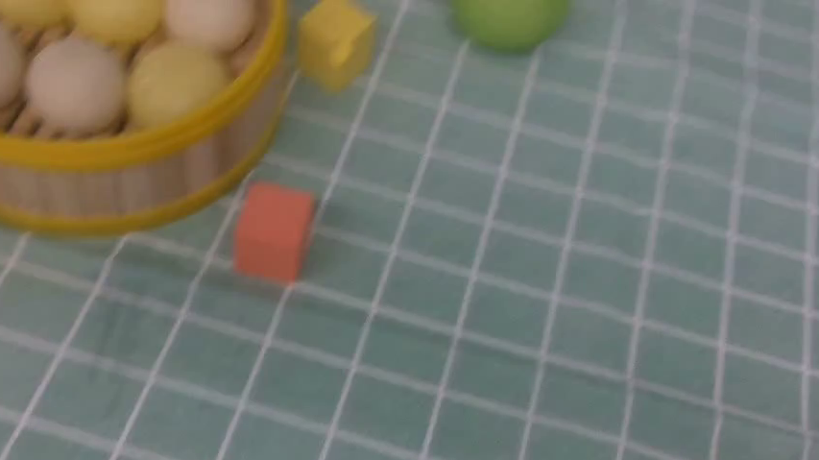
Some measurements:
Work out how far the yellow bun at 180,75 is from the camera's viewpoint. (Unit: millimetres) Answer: Approximately 453 millimetres
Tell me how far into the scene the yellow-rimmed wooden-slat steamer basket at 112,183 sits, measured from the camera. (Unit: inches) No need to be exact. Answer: Approximately 18 inches
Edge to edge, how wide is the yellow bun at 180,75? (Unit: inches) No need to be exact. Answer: Approximately 2 inches
